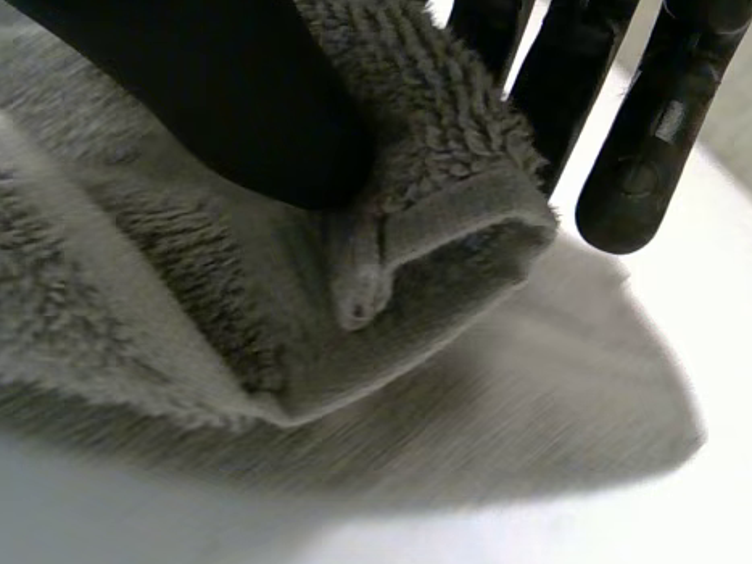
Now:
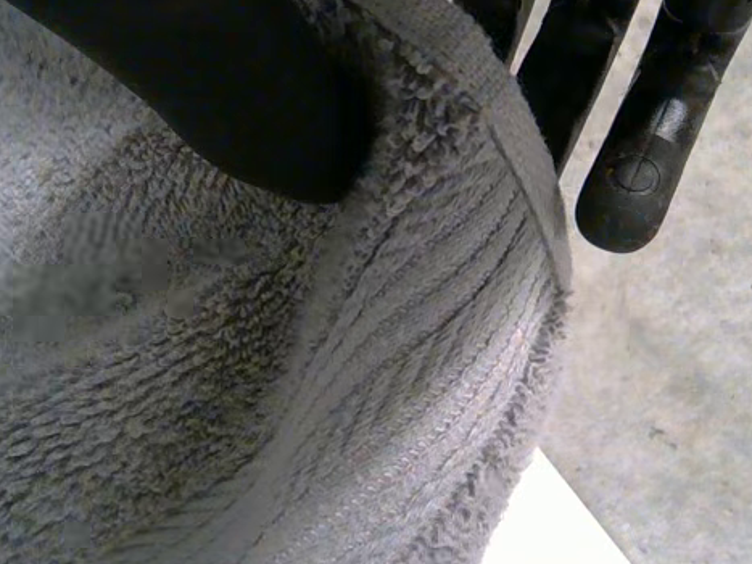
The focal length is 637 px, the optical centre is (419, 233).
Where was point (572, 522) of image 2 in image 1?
out of view
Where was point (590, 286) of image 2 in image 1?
out of view
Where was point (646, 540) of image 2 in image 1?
out of view
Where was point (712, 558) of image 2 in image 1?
out of view
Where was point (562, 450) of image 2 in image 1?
out of view
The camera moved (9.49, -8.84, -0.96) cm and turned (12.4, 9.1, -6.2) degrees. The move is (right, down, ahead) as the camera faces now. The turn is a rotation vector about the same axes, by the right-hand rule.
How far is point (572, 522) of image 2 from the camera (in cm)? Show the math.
Match in image 1: out of view, so can't triangulate
Estimated depth ≈ 59.6 cm
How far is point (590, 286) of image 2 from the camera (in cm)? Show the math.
Match in image 1: out of view, so can't triangulate
Estimated depth ≈ 62.7 cm
